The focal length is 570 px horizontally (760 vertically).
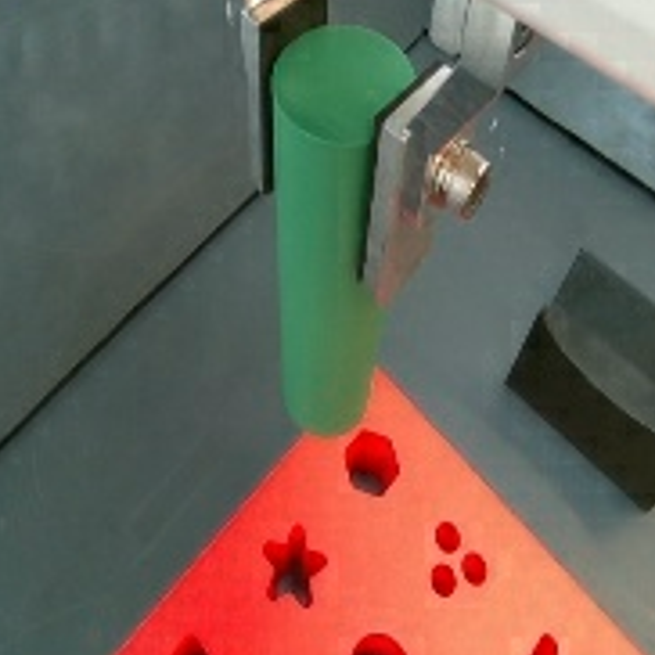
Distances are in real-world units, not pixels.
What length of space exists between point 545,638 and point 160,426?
27.6 centimetres

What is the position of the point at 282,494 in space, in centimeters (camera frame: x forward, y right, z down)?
(34.7, -2.8, 7.7)

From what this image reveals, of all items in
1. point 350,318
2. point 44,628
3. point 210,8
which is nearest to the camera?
point 350,318

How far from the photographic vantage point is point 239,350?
45.1 cm

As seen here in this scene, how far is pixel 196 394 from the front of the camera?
43.1 centimetres

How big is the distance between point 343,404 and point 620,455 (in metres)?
0.302

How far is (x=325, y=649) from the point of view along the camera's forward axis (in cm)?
31.1

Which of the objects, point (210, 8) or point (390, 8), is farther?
point (390, 8)

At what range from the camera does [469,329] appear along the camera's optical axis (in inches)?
18.65

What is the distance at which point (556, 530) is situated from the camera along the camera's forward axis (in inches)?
15.85

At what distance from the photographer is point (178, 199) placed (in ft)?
1.546

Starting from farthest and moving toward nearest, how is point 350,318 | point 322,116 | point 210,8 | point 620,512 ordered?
point 210,8
point 620,512
point 350,318
point 322,116

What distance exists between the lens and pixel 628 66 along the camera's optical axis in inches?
2.66

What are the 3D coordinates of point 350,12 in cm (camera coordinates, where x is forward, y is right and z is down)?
(56.2, 2.3, -23.6)

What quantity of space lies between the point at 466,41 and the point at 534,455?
362 mm

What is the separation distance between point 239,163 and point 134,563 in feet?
0.888

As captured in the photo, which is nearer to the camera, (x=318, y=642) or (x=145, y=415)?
(x=318, y=642)

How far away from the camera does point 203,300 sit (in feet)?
1.539

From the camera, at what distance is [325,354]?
0.163 m

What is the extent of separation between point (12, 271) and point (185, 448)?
0.518ft

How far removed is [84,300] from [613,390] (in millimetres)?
420

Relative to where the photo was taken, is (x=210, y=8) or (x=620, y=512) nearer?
(x=620, y=512)

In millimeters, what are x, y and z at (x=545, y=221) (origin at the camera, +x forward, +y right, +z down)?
(532, 202, -74)
